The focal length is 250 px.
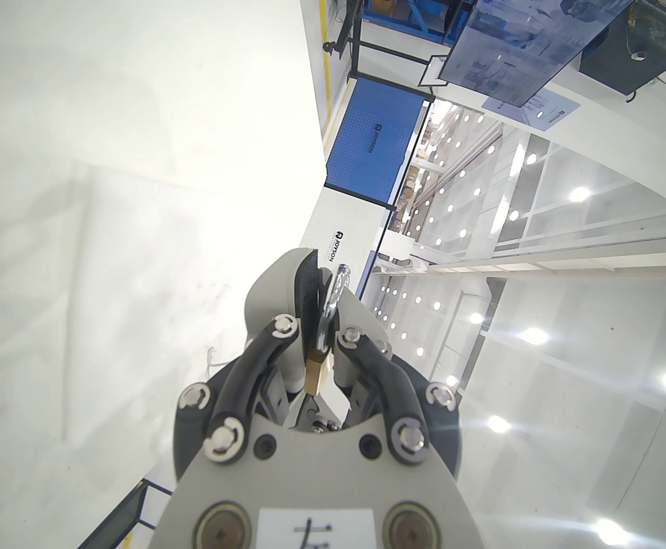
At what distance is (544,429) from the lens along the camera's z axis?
4282mm

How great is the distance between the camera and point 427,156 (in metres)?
7.247

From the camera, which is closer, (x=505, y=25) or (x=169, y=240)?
(x=169, y=240)

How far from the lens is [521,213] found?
5713 millimetres

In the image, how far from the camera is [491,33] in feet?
5.261

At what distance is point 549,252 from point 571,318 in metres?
1.411

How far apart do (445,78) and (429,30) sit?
0.545 m

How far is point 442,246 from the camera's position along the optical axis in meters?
7.287

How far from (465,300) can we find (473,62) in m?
6.160

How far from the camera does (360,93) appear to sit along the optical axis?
3.154 m

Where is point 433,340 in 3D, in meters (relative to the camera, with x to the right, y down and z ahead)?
(3.332, 2.001, 7.481)

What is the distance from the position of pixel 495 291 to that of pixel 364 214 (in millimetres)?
5056

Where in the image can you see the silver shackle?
[333,296]

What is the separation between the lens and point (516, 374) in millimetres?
5090

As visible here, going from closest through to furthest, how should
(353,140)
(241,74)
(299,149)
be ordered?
(241,74), (299,149), (353,140)

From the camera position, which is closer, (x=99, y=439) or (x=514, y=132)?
(x=99, y=439)

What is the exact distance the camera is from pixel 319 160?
541 mm

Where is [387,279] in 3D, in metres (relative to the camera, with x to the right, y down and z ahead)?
(2.220, 0.174, 8.640)
